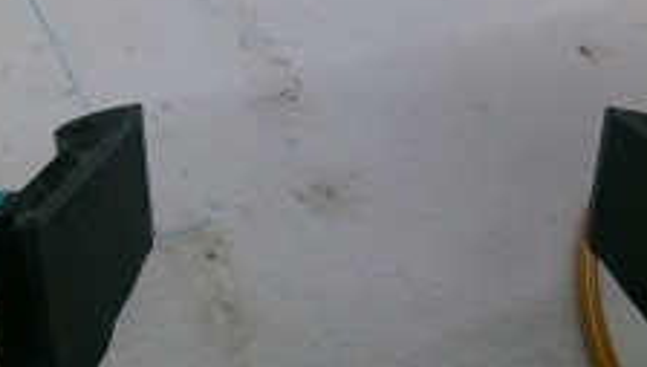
> I'd like to know which is nearer the camera: the surface at (489, 76) or the surface at (593, 18).
surface at (489, 76)
> The surface at (478, 99) is further than the surface at (434, 307) by how much (m)? Just the number.
0.06
> I'd like the distance from the camera to the surface at (267, 304). Use m. Just the number.
0.15
> hey which is further back, the surface at (391, 218) or the surface at (382, 36)
surface at (382, 36)
> Quick check: how far is the surface at (267, 304) from the surface at (489, 76) (m)? Just the number.
0.12
> How far do you reckon the surface at (593, 18) is from the surface at (434, 307) (m)? Just the number.
0.18
> Give me the direct distance from the surface at (391, 218) to the surface at (382, 36). Use m. Just the number.
0.09
